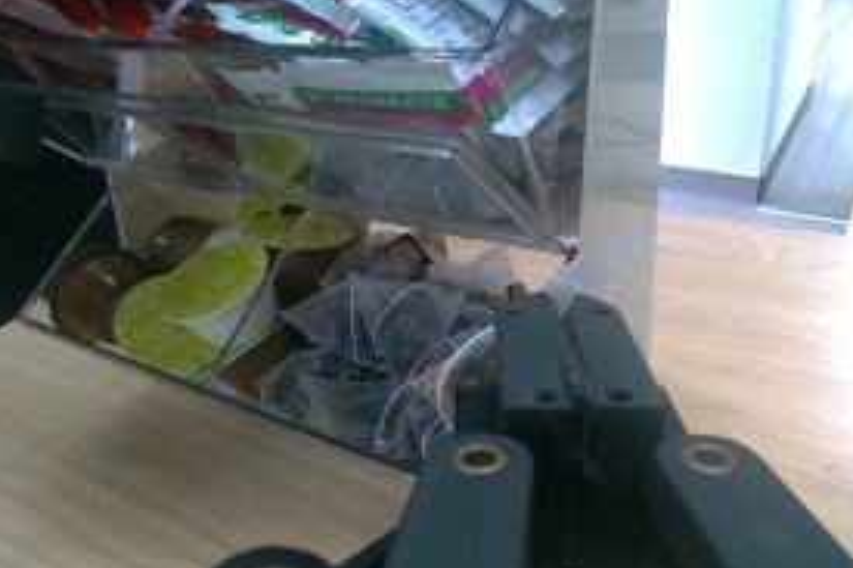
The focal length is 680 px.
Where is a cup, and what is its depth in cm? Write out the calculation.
Position in the image: (107, 271)
Edges: (71, 336), (117, 248)
Span in the image = sqrt((117 - 71)**2 + (336 - 248)**2) = 99 px
Actual span ~ 4.9 cm
Depth = focal length * actual span / span in the image = 680 * 4.9 / 99 = 33.7 cm
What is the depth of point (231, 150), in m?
0.281
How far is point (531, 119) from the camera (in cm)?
20.1
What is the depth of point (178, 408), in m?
0.378
